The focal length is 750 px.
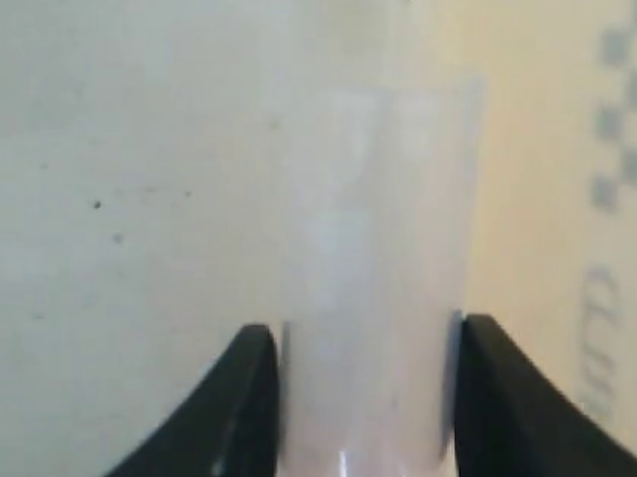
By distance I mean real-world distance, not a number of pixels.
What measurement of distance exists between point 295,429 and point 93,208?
0.294ft

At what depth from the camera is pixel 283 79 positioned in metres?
0.163

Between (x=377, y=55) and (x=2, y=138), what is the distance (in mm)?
80

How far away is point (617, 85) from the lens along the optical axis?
120mm

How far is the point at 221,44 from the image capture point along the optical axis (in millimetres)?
156

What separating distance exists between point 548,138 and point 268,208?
0.065 m

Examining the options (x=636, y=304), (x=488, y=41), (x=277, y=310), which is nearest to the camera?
(x=636, y=304)

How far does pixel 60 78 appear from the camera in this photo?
0.492 feet

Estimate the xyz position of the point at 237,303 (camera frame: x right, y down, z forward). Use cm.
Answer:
(-1.9, 1.5, 17.8)

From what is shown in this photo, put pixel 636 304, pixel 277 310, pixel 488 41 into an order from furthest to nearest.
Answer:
pixel 277 310 → pixel 488 41 → pixel 636 304

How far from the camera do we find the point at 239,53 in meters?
0.158

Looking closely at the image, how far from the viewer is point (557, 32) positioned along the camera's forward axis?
0.132 meters

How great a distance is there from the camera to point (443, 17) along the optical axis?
161 mm

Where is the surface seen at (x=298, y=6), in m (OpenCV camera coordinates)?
(-0.004, -0.050, 0.158)

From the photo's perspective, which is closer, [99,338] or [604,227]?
[604,227]

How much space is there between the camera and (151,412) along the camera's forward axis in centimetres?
18.1

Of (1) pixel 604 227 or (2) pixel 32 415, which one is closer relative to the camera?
(1) pixel 604 227

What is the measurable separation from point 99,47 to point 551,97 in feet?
0.292

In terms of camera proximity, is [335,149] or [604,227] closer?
[604,227]

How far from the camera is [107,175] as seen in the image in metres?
0.159

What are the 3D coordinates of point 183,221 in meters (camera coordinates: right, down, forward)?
(-0.030, -0.004, 0.167)

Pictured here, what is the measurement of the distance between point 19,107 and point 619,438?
0.429 ft
